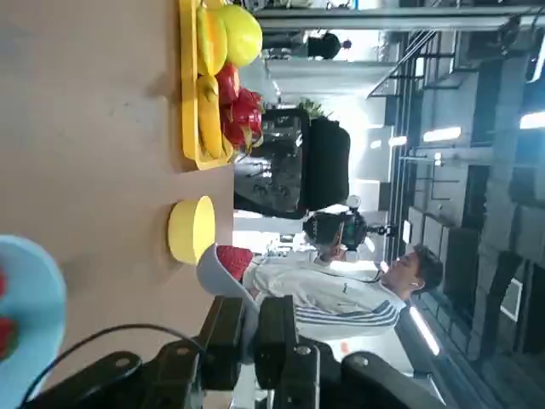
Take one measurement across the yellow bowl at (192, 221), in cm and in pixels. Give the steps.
True span ≈ 9.8 cm
Opposite edges: (191, 200), (191, 263)
Apparent span = 263 - 200 = 63 px
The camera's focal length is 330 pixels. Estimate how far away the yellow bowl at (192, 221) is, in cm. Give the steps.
Depth = focal length · true span / apparent span = 330 · 9.8 / 63 = 51.3 cm
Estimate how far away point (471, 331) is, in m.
4.735
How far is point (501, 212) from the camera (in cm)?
406.2
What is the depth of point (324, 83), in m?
6.455
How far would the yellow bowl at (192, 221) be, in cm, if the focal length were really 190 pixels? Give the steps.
Depth = focal length · true span / apparent span = 190 · 9.8 / 63 = 29.6 cm
